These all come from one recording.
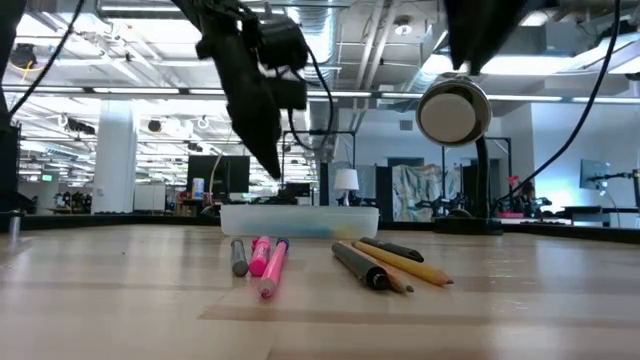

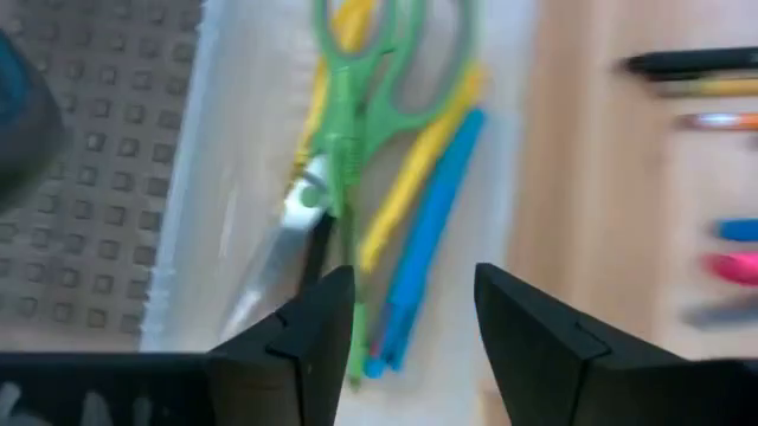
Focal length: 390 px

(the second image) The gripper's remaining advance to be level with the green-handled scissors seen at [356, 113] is 8 centimeters.
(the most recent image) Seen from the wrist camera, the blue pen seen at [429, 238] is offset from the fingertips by 1 centimeter right.
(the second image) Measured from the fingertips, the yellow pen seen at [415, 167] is 8 centimeters away.
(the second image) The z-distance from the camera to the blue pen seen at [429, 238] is 18 centimeters.
